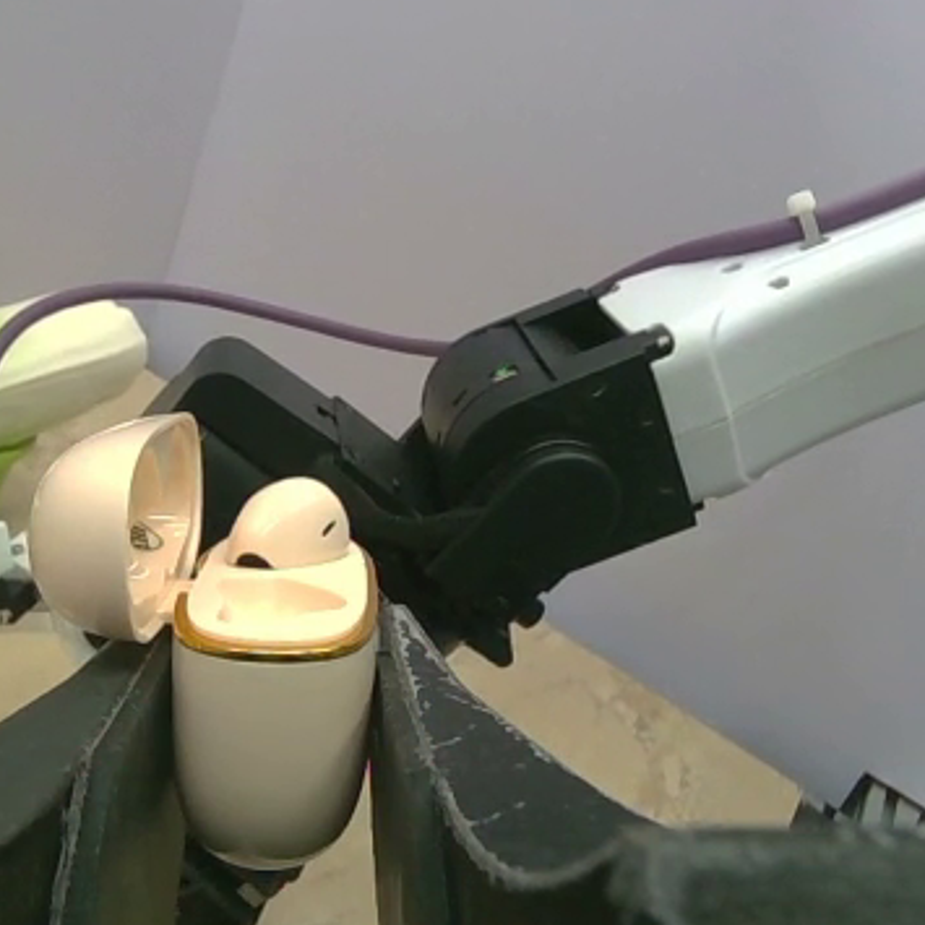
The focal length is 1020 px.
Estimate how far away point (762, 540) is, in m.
0.731
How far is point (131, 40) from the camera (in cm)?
82.5
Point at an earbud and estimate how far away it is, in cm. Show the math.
Pixel: (295, 525)
Opposite edges: (235, 522), (347, 522)
Size in pixels = 347 - 235 = 112 px
Physical size ≈ 1.5 cm
Distance from the camera = focal length × physical size / size in pixels = 1020 × 1.5 / 112 = 13.7 cm
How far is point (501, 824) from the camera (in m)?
0.072
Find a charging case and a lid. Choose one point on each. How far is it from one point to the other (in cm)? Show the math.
Charging case: pixel (272, 647), depth ≈ 10.2 cm
Lid: pixel (115, 506), depth ≈ 10.2 cm
Gap in the image plane ≈ 2.1 cm
Depth gap = 10.2 - 10.2 = 0.0 cm
Distance = √(gap in the image plane² + depth gap²) = √(2.1² + 0.0²) = 2.1 cm
